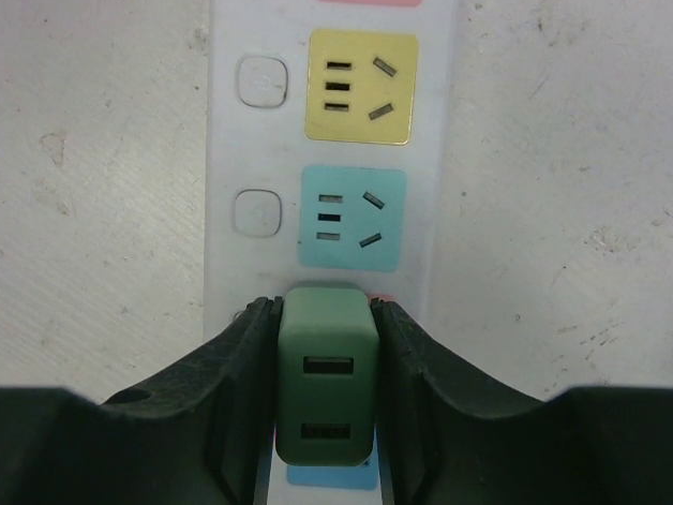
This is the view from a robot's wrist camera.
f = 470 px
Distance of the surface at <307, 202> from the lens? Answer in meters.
0.160 meters
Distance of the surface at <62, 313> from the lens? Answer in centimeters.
19.6 centimeters
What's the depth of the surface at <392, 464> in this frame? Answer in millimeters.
101 millimeters
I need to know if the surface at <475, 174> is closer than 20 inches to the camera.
yes
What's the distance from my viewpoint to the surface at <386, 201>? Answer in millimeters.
161 millimeters
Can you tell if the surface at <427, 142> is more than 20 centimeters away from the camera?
no
